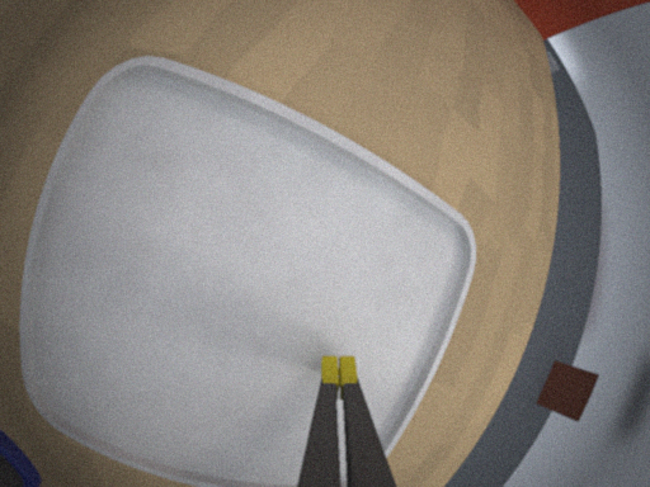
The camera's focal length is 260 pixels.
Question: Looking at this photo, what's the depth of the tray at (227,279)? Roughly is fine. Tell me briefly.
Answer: Close to 13cm.

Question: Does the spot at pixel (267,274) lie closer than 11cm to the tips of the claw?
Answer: Yes.

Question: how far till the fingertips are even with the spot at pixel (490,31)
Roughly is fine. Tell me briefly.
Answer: Around 19cm to go.

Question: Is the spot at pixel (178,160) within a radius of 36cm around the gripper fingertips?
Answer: Yes.

